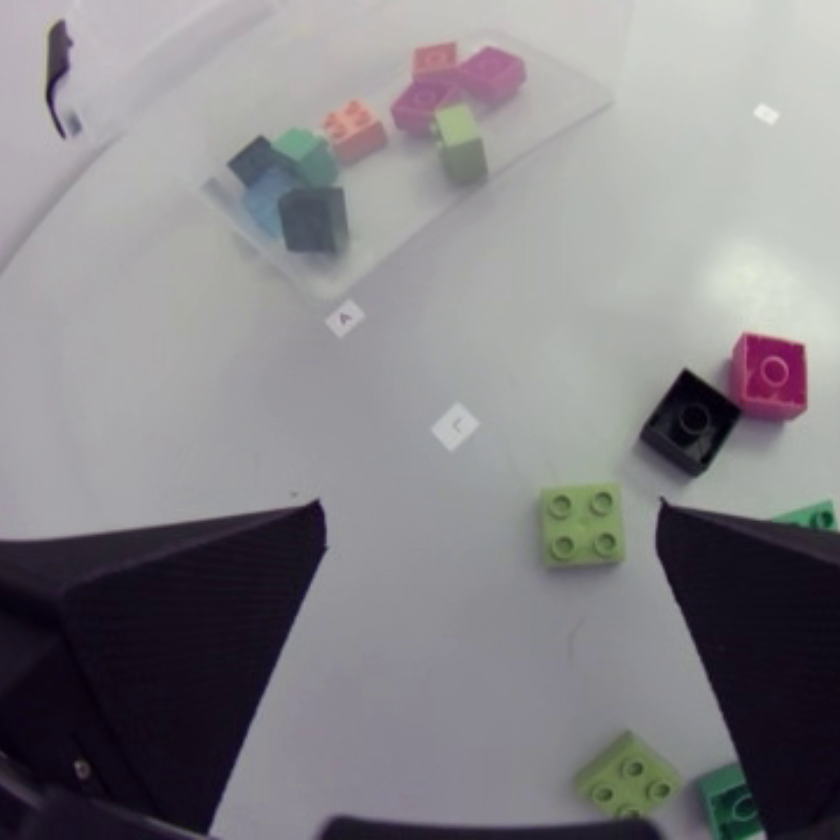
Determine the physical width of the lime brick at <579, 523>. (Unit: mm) 31 millimetres
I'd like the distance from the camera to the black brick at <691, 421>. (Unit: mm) 210 millimetres
